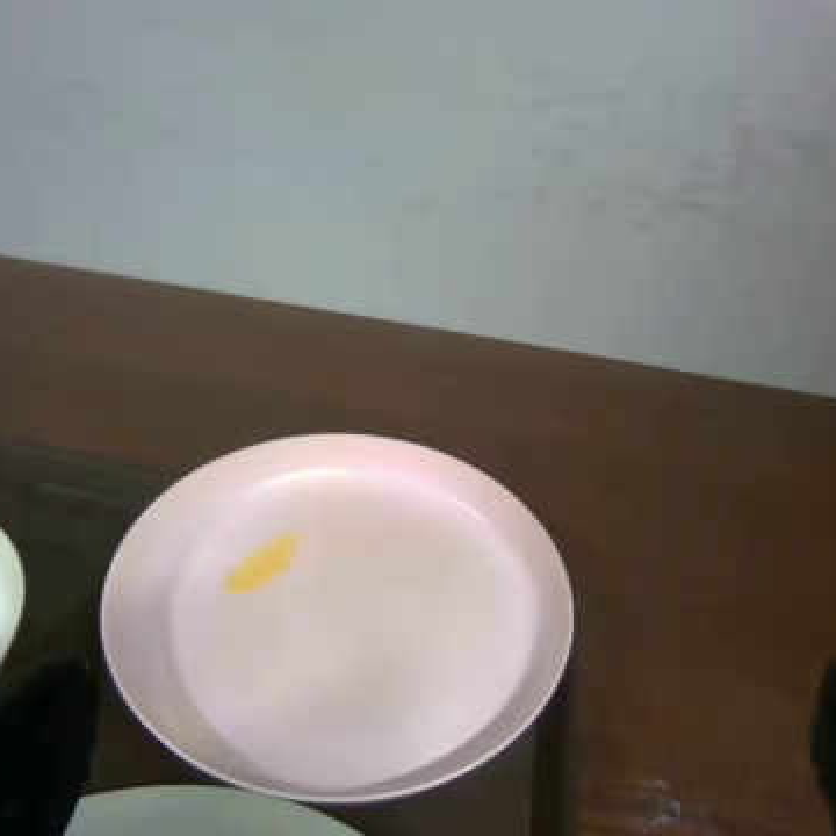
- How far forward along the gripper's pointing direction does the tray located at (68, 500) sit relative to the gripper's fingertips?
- The axial distance from the jaws to the tray located at (68, 500) is 24.7cm.
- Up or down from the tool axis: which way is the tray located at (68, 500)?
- For pointing at the tray located at (68, 500), the required vertical shift in the end effector's frame is down.
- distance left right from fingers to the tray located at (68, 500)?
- The lateral shift required before the jaws line up with the tray located at (68, 500) is 19.1cm to the left.
